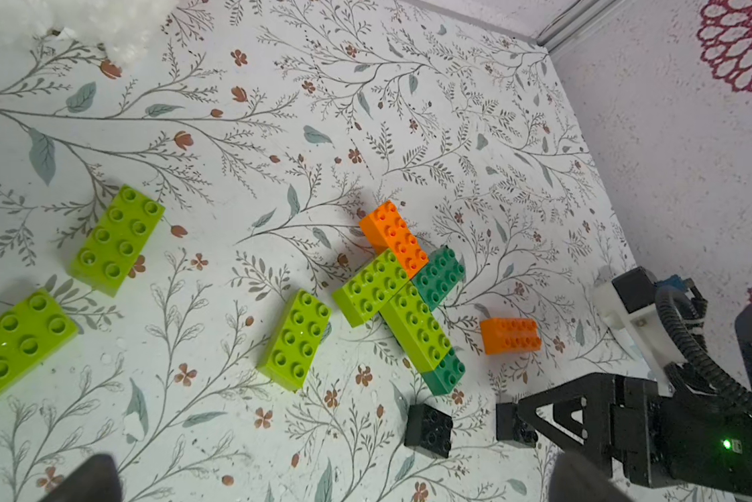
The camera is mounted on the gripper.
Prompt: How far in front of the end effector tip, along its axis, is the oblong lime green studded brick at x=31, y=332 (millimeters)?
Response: 137 millimeters

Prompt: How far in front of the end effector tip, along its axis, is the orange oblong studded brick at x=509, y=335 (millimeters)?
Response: 297 millimeters

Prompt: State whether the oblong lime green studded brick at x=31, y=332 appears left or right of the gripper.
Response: left

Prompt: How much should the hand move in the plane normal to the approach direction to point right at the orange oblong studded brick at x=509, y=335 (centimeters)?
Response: right 17.1 centimeters; down 21.7 centimeters

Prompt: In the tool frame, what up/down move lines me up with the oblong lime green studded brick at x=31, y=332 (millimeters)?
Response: down 79 millimeters

